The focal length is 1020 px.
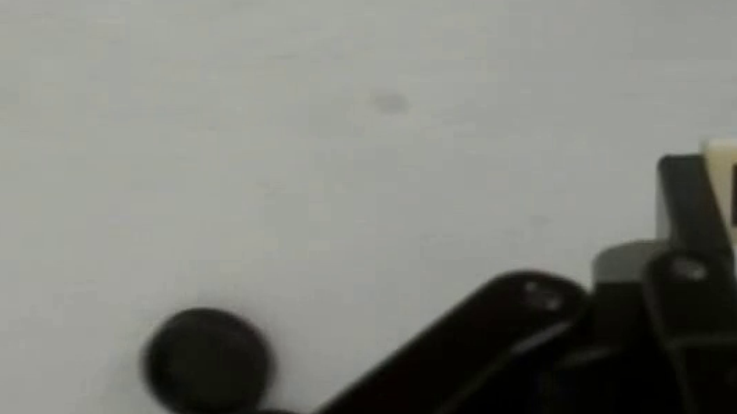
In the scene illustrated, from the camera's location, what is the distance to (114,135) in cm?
25.8

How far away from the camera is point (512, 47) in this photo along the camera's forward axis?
0.735ft

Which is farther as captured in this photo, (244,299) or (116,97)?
(244,299)

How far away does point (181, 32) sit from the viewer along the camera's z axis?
241mm

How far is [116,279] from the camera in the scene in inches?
10.97

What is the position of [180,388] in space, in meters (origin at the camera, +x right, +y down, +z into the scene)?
(-0.046, 0.045, 0.282)

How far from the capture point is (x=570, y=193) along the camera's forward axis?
0.238 metres

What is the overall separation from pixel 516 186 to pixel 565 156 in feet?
0.047

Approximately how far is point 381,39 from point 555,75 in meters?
0.040

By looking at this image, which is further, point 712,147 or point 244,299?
point 244,299

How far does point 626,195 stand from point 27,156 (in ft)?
0.471

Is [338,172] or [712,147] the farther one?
[338,172]

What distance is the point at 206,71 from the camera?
244 millimetres

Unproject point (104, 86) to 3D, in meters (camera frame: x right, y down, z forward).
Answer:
(-0.059, -0.029, 0.252)

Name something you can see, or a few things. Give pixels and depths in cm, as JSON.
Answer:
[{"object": "table", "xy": [242, 11], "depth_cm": 23.5}]

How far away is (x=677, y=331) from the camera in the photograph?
0.356ft

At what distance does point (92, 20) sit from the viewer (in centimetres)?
24.4

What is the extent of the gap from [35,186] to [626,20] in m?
0.149
